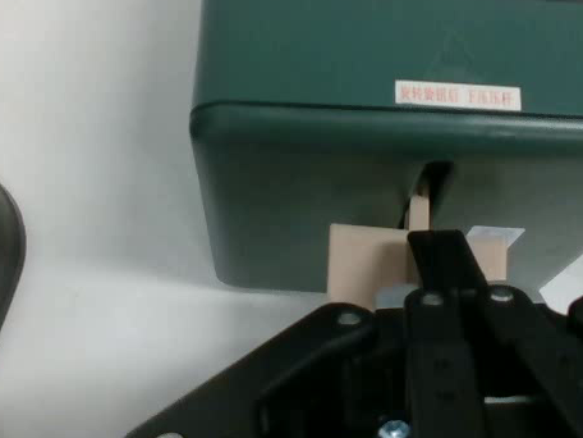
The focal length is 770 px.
If I drew a straight line from the toaster at [439, 31] to the surface at [453, 112], how long would it be? approximately 2.2 cm
Tell me whether the toaster at [439, 31] is closer to the camera than the surface at [92, 231]. (yes/no) yes
For this photo, is the lever at [356, 261] or the surface at [28, 217] closer to the camera? the lever at [356, 261]
